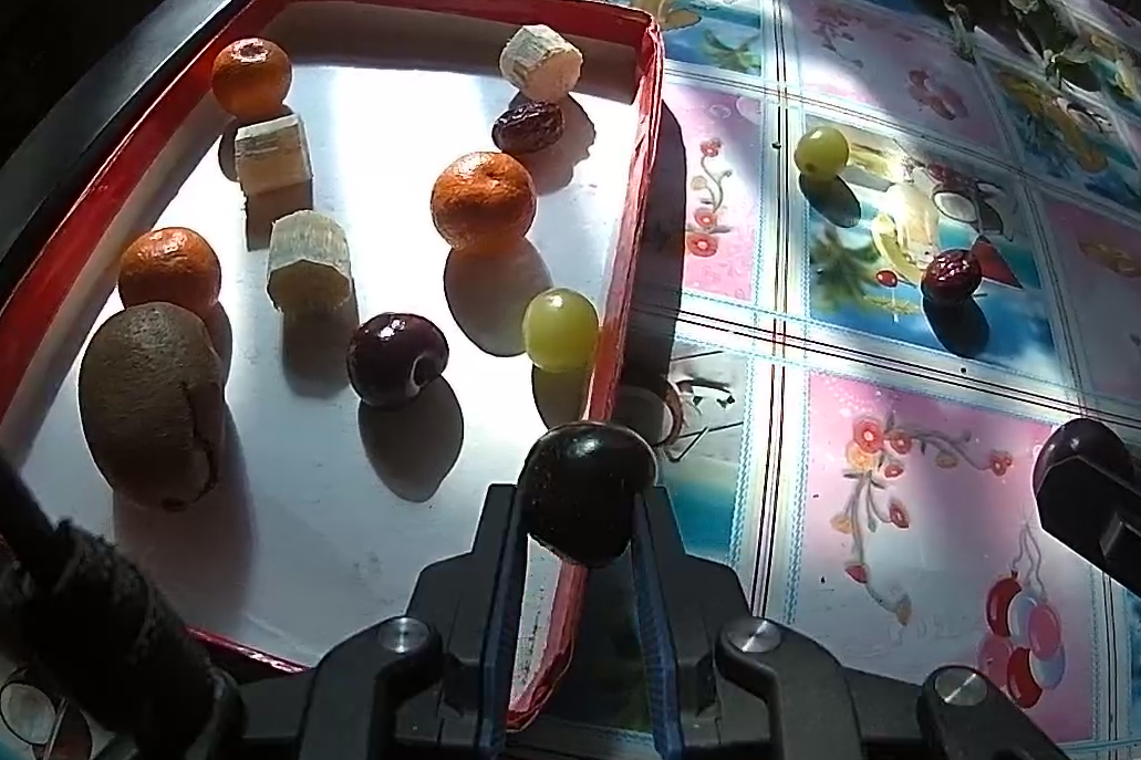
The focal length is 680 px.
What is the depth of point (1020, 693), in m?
0.161
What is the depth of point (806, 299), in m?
0.244
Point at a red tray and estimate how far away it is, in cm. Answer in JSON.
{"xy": [635, 201], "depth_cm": 22.6}
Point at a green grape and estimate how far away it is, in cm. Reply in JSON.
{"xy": [821, 152], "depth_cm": 27.0}
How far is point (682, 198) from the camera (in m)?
0.267
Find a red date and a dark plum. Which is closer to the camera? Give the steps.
Red date: at (950, 276), depth ≈ 23.6 cm
Dark plum: at (590, 487), depth ≈ 11.9 cm
Compare the depths: 11.9 < 23.6
Answer: dark plum
